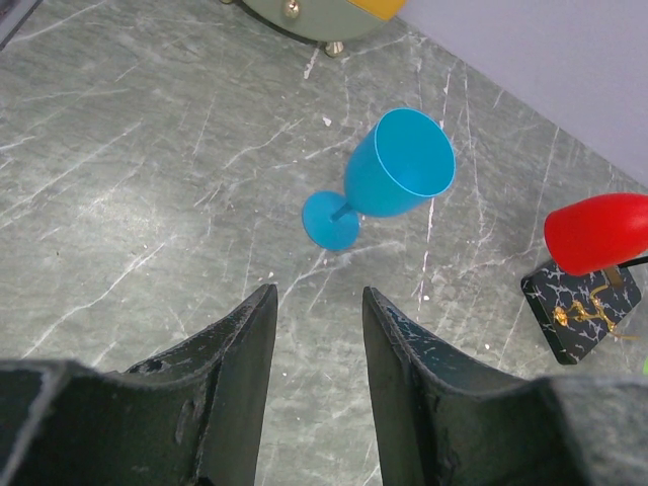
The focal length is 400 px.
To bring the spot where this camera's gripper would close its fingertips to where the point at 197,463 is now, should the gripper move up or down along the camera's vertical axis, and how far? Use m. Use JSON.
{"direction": "down", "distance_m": 0.018}

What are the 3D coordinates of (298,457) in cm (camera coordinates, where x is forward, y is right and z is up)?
(37.7, -2.4, -20.3)

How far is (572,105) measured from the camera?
725 millimetres

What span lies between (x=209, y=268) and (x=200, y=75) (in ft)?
0.748

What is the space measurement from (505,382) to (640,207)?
433mm

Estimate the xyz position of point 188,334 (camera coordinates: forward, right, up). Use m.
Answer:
(0.366, -0.124, -0.083)

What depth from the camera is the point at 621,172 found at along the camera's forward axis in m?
0.830

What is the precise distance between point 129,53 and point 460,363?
1.556ft

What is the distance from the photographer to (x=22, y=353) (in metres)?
0.308

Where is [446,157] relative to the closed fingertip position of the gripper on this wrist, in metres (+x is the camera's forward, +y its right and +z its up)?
(0.202, 0.108, 0.097)

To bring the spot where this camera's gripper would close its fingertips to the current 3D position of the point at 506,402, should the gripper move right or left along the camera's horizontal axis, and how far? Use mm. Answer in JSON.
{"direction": "right", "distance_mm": 17}

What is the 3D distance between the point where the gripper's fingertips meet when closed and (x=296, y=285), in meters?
0.281

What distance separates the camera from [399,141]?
371 millimetres

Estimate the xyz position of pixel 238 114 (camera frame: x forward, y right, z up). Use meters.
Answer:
(0.457, -0.098, 0.151)

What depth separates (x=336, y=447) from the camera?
1.298ft

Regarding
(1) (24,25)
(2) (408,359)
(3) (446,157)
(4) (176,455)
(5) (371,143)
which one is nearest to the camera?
(4) (176,455)

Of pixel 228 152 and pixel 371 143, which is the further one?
pixel 228 152

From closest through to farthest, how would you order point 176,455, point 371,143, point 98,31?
point 176,455
point 371,143
point 98,31

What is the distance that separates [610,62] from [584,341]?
17.79 inches

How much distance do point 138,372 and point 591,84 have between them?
0.842 m

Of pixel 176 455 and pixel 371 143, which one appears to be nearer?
pixel 176 455

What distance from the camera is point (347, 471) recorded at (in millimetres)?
393

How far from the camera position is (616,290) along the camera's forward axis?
0.657 meters

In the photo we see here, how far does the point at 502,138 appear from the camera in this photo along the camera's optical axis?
0.675 metres

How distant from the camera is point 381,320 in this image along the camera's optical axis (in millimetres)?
107

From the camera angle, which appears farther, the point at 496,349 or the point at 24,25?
the point at 496,349

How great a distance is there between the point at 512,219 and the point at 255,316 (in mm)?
607
